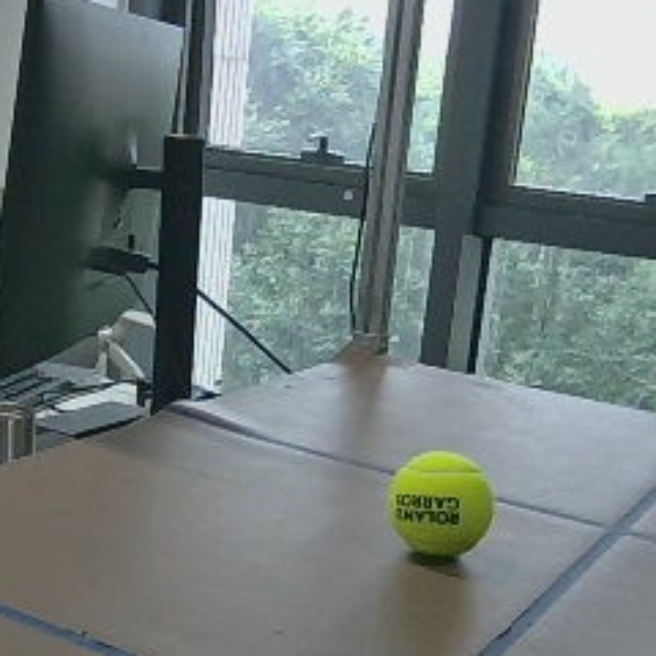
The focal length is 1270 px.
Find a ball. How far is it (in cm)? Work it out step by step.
Pixel: (444, 498)
Edges: (389, 504), (493, 504)
Size in pixels = 493 - 389 = 104 px
Real size ≈ 6.5 cm
Distance from the camera = focal length * real size / size in pixels = 1270 * 6.5 / 104 = 79.4 cm
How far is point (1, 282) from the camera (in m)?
1.019
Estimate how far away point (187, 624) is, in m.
0.693
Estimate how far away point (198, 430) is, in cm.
107.2
